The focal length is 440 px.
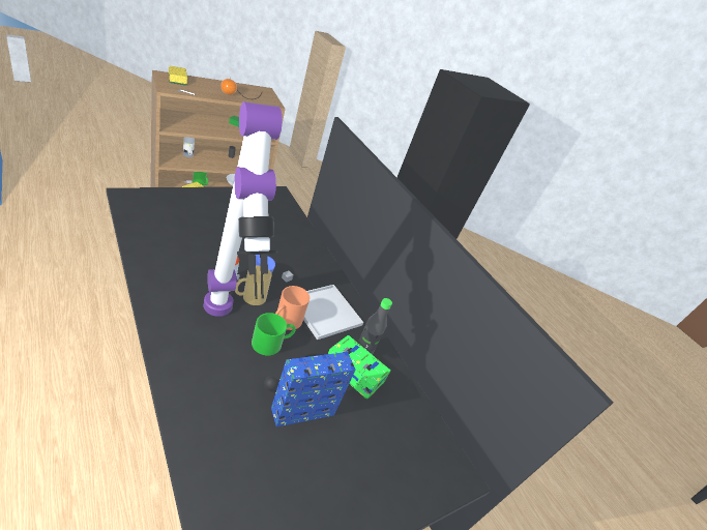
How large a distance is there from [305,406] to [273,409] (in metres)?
0.10

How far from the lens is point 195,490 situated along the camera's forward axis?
97.9 cm

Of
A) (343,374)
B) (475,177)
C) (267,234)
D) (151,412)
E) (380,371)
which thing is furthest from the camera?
(475,177)

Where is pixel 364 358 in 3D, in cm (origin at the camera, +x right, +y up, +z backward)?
(3.3, -28.2, -133.0)

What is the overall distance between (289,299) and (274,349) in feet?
0.64

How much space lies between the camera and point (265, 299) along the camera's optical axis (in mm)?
1474

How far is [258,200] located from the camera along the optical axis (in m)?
0.92

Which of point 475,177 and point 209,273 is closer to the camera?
point 209,273

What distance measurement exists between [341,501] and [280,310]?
1.813ft

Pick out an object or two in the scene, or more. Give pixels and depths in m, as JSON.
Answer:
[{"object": "mug", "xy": [270, 327], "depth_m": 1.366}, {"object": "tray", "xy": [329, 313], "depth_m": 1.525}, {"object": "bottle", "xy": [375, 327], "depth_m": 1.332}]

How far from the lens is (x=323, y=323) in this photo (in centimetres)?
147.9

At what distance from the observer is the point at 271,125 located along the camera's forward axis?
902 mm

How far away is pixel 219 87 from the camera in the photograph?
207.0 centimetres

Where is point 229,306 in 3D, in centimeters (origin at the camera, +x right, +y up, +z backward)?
(-38.6, -13.1, -137.4)

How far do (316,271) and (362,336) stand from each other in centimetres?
39.7

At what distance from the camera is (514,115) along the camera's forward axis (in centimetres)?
213.4

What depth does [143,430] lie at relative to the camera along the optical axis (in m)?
1.66

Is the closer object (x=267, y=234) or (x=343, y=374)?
(x=267, y=234)
